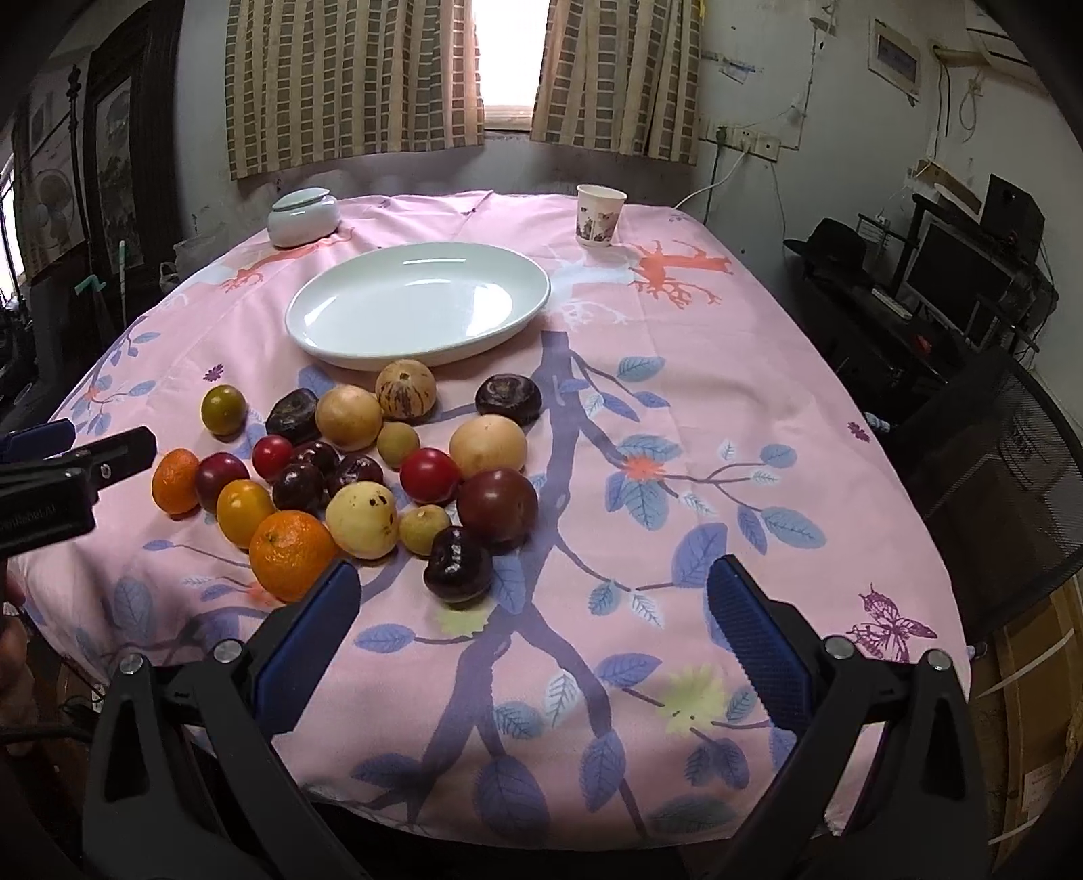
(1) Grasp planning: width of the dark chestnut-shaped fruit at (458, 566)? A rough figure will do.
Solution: ~3 cm
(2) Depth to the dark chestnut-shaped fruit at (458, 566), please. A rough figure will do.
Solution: ~18 cm
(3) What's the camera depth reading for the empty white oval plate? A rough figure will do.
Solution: ~39 cm
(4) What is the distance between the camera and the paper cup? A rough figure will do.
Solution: ~52 cm
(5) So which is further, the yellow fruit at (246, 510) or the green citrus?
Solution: the green citrus
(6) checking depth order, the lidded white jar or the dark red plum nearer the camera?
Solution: the dark red plum
